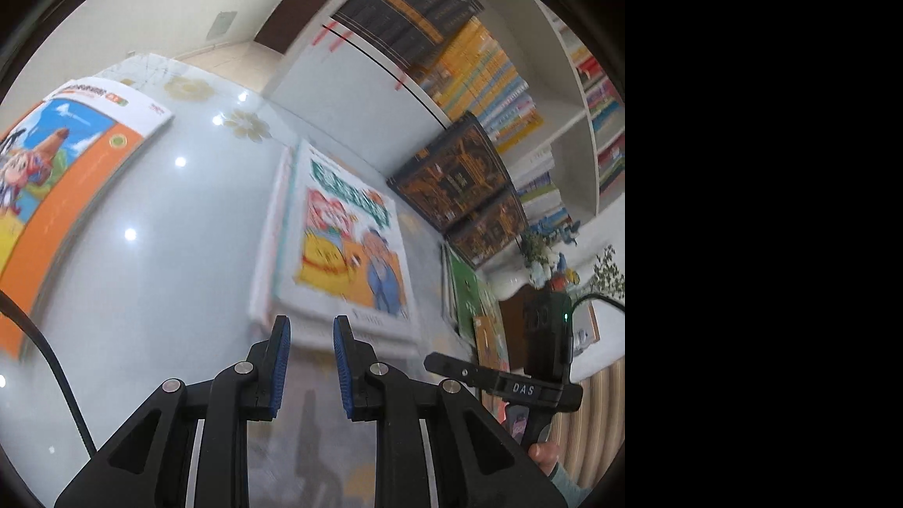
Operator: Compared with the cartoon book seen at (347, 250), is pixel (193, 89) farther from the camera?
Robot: yes
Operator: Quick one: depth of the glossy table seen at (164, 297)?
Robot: 13.6 centimeters
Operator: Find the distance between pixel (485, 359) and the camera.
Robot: 34.9 centimeters
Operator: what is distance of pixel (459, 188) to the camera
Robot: 40.9 centimeters
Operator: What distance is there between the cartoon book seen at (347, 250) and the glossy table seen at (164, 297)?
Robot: 15.3 centimeters
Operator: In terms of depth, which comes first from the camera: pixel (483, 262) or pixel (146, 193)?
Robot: pixel (146, 193)
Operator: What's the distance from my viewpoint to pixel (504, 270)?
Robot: 60.6 centimeters
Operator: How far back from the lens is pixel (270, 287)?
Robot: 16.9 centimeters
